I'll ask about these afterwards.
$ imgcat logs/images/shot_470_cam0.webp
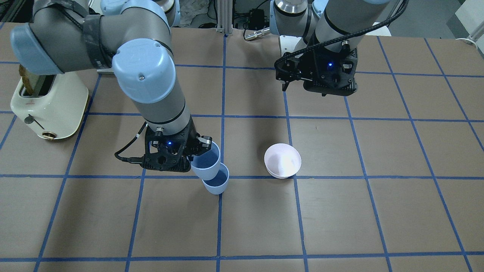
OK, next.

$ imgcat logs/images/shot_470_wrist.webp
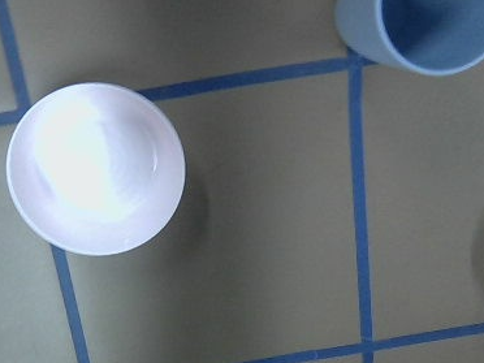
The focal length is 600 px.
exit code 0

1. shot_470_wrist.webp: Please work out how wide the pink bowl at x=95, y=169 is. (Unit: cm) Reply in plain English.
The width of the pink bowl at x=95, y=169 is 12.2 centimeters.
